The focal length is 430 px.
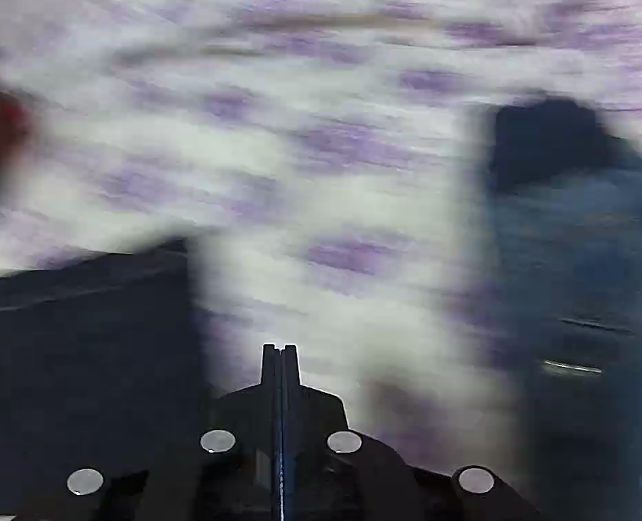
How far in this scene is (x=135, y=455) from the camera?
16.5 centimetres

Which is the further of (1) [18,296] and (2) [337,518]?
(1) [18,296]

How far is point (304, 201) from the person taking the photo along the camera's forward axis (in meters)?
0.241

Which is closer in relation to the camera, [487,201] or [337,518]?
[337,518]

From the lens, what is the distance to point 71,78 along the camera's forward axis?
341 mm

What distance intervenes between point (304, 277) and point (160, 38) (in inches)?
10.50

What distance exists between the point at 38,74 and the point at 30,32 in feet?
0.280

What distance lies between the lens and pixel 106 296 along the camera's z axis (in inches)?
8.48

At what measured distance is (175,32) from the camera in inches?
12.54

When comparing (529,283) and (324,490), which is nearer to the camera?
(324,490)

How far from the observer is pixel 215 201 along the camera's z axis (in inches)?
9.85

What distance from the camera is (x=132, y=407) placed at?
178mm

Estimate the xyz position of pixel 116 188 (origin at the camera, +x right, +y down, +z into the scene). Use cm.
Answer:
(-14.3, -5.0, 27.1)

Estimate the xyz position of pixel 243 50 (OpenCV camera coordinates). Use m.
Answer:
(-0.059, -0.169, 0.307)

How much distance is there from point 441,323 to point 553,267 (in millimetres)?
59

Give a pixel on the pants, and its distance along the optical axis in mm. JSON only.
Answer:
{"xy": [1, 374], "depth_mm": 190}

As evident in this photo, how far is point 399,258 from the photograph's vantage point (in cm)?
21.7

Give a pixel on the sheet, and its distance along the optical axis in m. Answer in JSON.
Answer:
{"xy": [311, 126], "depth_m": 0.273}

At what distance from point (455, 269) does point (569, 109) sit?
4.53 inches
